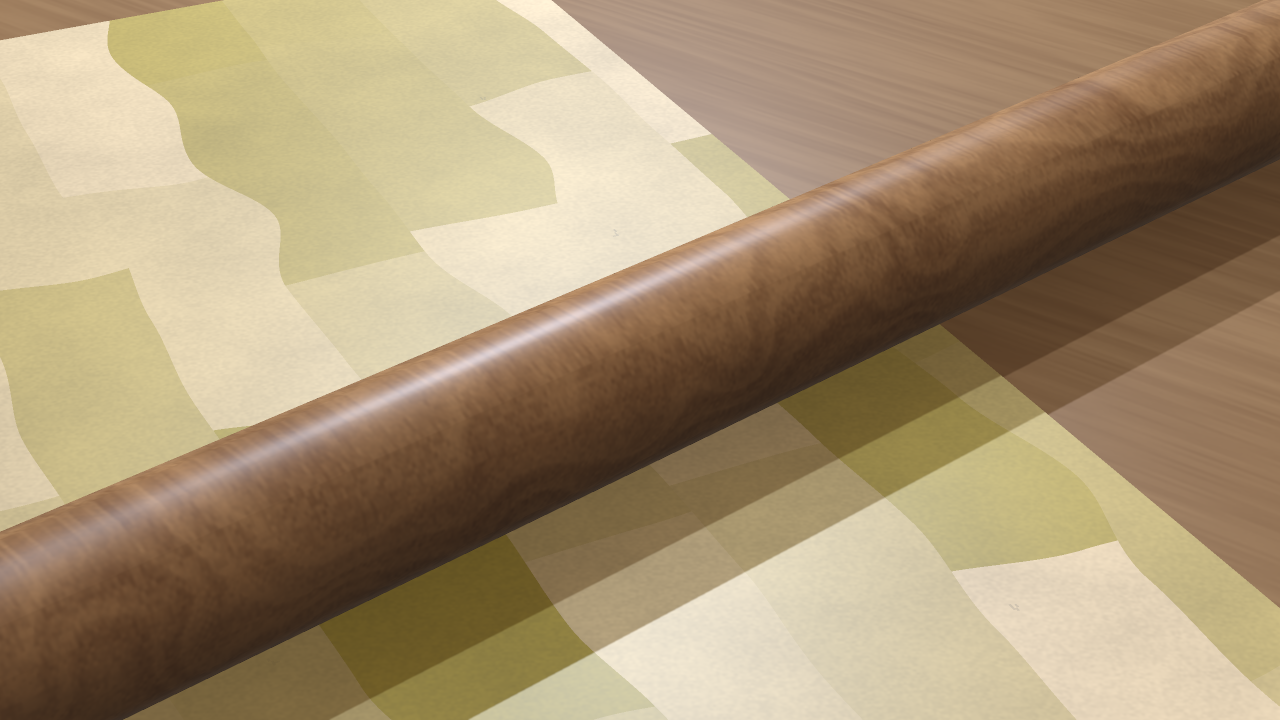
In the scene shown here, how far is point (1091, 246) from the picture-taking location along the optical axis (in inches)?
14.49

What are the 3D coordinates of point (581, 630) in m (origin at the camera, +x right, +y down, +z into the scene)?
(-0.007, 0.033, 0.297)

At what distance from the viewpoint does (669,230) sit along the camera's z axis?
15.16 inches

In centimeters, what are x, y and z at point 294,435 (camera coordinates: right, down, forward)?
(-4.1, 0.9, 28.7)

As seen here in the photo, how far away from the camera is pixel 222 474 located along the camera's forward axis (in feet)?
0.92

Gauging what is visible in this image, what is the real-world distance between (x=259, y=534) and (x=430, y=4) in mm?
205

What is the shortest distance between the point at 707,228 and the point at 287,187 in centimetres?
6.9

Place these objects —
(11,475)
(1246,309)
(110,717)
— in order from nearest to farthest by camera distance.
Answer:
(110,717)
(11,475)
(1246,309)

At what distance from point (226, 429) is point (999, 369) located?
10.9 cm

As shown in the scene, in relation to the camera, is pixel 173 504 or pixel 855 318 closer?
pixel 173 504

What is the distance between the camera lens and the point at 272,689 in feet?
0.94

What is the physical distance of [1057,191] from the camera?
354 millimetres

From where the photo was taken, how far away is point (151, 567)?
10.62 inches

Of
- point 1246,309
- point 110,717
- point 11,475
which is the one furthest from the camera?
point 1246,309

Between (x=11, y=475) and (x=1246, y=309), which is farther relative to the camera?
(x=1246, y=309)

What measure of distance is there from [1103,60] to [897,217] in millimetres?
120

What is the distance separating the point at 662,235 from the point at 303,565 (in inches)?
4.71

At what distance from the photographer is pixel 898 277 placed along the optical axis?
1.102 ft

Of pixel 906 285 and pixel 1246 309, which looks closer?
pixel 906 285

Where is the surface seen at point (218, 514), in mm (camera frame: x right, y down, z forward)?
(-48, 17, 276)

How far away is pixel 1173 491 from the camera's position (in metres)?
0.32

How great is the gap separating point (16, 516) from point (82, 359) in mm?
40

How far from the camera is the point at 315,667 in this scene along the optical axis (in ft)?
0.95
